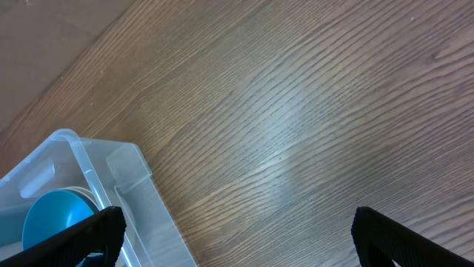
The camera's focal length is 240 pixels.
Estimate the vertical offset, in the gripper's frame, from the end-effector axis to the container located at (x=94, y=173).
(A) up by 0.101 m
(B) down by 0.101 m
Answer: B
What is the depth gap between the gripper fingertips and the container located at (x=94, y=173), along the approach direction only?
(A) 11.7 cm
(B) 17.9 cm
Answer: B
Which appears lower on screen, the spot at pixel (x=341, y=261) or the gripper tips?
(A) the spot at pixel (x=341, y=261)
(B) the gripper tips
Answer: A
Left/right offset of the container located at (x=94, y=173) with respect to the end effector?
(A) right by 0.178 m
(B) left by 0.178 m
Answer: B
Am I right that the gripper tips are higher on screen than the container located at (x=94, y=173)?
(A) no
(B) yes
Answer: A
